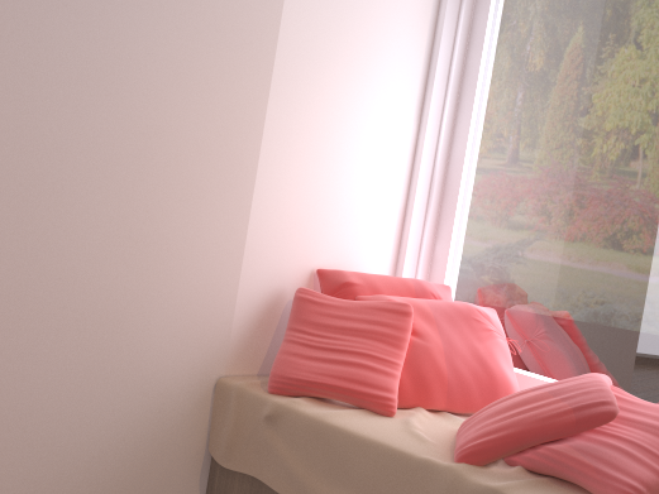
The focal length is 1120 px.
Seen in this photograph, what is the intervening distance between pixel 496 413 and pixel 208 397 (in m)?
0.85

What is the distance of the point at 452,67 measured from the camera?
11.1ft

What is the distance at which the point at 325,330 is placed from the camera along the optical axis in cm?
299

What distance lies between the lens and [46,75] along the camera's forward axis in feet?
8.79

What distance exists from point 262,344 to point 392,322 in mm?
378

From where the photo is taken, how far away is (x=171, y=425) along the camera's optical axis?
2977mm

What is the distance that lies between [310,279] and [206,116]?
583mm

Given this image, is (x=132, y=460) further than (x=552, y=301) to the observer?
No

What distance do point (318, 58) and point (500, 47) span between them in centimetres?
61

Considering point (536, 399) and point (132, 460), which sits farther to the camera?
point (132, 460)

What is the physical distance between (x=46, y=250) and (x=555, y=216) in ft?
4.59

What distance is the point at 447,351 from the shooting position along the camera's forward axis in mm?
3022

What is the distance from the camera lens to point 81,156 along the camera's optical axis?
275cm

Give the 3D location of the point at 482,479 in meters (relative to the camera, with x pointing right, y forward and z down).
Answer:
(0.32, 2.39, 0.49)

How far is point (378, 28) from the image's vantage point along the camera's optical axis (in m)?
3.21

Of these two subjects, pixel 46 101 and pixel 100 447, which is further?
pixel 100 447

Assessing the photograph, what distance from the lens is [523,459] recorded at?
98.2 inches

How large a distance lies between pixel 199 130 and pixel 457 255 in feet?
3.11

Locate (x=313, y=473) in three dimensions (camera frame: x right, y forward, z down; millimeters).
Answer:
(-40, 2723, 545)

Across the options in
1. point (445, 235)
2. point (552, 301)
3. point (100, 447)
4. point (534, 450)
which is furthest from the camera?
point (445, 235)

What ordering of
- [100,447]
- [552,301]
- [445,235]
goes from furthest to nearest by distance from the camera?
1. [445,235]
2. [552,301]
3. [100,447]

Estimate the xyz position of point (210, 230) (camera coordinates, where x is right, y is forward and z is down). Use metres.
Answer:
(-0.31, 2.95, -0.04)

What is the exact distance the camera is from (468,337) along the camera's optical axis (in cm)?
309
